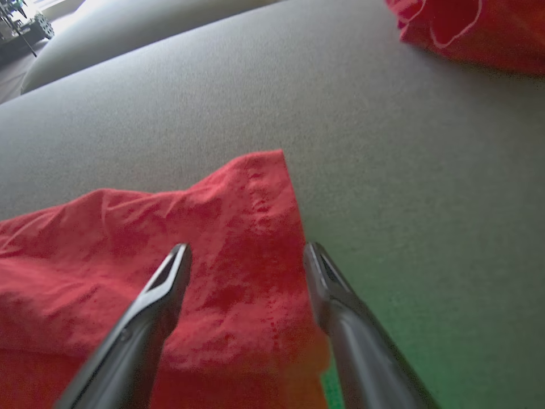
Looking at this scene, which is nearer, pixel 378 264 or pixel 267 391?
pixel 267 391

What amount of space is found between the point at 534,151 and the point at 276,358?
0.151 metres

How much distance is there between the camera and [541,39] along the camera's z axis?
14.1cm

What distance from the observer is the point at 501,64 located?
0.167 meters

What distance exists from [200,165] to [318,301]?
0.113 metres

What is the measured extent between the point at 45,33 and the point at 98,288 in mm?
3199

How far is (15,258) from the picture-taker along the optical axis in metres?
0.137

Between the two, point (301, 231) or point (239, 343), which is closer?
point (239, 343)

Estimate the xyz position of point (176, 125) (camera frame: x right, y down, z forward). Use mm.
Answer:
(-68, -55, 196)

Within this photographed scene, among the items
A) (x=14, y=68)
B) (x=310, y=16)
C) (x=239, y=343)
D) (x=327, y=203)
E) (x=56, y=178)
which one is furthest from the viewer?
(x=14, y=68)

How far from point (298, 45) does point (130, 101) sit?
147mm

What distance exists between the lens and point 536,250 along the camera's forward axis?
11.7 centimetres

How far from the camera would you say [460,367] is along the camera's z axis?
10.0cm

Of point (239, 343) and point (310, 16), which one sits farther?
point (310, 16)

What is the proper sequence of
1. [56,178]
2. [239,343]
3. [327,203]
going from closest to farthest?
[239,343], [327,203], [56,178]

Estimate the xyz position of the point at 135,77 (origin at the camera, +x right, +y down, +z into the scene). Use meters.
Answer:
(-0.131, -0.122, 0.266)

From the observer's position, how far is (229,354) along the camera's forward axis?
9.3 centimetres

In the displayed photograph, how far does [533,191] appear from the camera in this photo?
0.130 m

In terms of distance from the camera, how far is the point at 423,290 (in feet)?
0.377

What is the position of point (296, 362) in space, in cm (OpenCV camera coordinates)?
(0.9, 5.5, 9.4)

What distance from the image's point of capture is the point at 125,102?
234mm

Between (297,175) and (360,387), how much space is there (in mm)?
108

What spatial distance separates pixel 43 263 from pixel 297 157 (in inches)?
5.82
